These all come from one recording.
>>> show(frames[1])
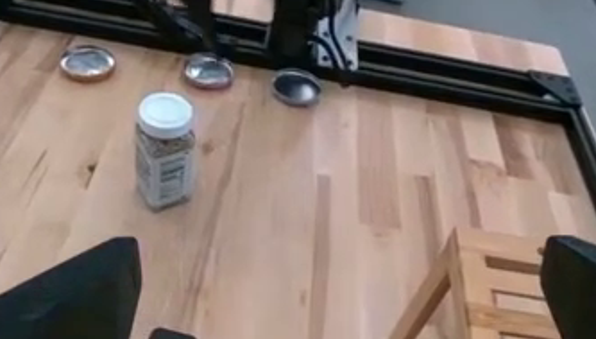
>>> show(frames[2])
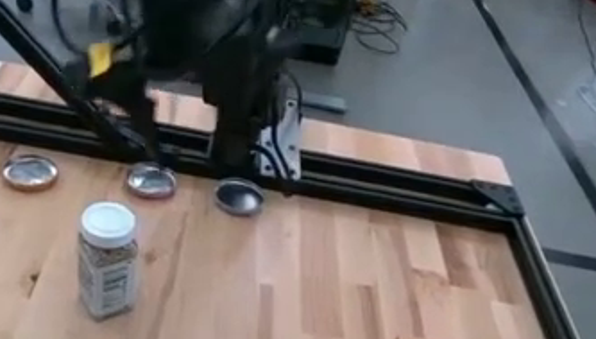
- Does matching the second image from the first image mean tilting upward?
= yes
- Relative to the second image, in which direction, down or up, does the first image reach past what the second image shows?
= down
